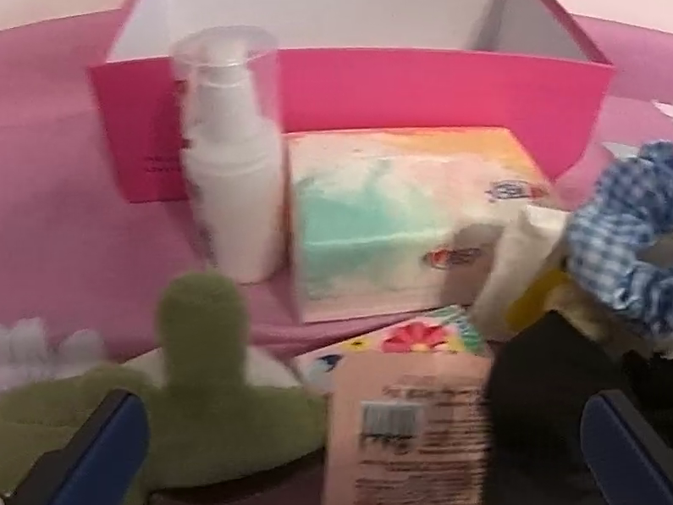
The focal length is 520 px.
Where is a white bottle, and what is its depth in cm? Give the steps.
Position in the image: (234, 143)
Opposite edges: (182, 158), (283, 153)
Size in the image = √((283 - 182)² + (158 - 153)²) = 101 px
Actual size ≈ 4.3 cm
Depth = focal length · actual size / size in the image = 520 · 4.3 / 101 = 22.1 cm
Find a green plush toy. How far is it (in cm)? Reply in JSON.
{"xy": [215, 426], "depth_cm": 14.2}
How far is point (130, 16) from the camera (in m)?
0.270
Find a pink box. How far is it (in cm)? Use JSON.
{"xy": [511, 63], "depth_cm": 25.2}
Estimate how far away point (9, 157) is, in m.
0.318
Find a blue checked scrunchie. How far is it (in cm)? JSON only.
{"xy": [643, 197], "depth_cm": 17.0}
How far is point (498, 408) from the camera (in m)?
0.164
